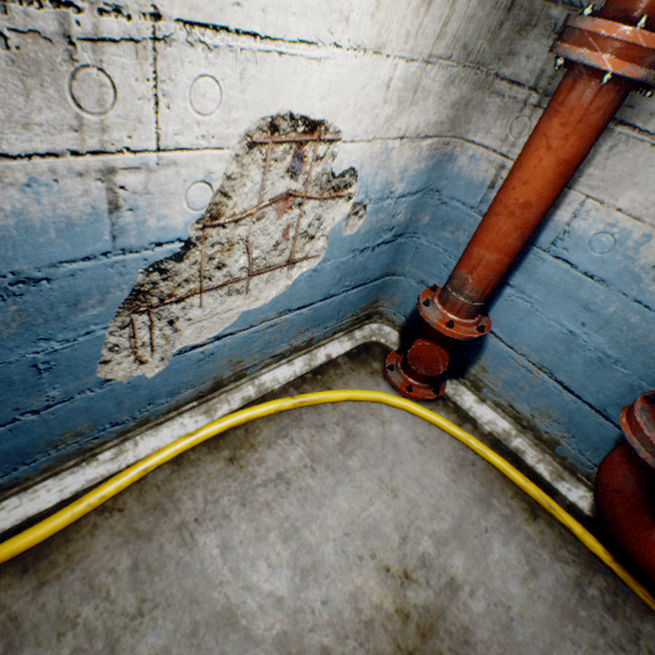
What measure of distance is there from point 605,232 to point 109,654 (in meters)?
2.96

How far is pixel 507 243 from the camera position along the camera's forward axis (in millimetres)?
2137

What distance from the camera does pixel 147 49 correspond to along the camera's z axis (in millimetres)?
1008

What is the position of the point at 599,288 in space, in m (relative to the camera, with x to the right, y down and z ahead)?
(1.47, -0.21, 2.18)

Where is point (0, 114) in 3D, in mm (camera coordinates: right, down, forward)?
(-771, -501, 881)

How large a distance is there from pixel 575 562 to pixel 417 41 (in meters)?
2.84

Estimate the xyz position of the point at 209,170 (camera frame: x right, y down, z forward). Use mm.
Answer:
(-420, -553, 1355)

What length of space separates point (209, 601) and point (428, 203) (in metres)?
2.53

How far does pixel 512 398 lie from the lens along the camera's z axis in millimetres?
2742

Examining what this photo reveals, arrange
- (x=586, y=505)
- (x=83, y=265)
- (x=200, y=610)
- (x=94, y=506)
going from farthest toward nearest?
(x=586, y=505) → (x=94, y=506) → (x=200, y=610) → (x=83, y=265)

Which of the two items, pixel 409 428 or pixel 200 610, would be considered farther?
pixel 409 428

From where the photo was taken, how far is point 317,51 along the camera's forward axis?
4.48 ft

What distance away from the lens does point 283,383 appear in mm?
2656

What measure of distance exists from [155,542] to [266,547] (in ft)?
1.73

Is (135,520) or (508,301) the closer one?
(135,520)

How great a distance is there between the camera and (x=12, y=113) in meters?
0.90

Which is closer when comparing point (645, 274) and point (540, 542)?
point (645, 274)

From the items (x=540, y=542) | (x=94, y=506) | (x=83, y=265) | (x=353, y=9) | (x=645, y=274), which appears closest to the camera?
(x=83, y=265)

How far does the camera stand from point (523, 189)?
6.50 feet

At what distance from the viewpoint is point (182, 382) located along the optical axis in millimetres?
2015

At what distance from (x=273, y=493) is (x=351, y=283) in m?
1.39

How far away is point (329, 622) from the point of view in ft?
5.76

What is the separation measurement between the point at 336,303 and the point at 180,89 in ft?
5.57
